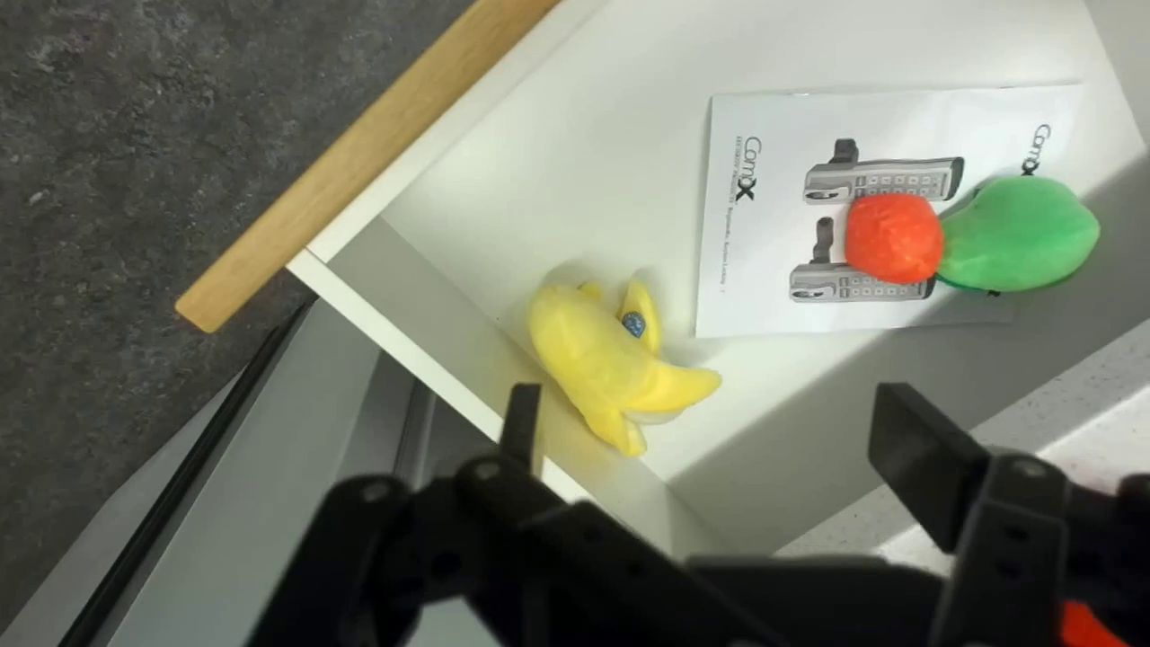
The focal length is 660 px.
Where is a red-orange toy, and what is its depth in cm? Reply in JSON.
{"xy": [894, 237], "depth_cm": 35.5}
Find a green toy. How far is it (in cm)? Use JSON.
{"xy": [1020, 234], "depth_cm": 35.3}
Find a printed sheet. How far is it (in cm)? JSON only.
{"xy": [746, 296], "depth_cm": 41.1}
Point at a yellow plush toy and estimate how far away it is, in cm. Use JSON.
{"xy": [597, 359], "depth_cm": 37.3}
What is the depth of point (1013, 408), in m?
0.319
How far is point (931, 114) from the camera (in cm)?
36.5
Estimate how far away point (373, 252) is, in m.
0.337
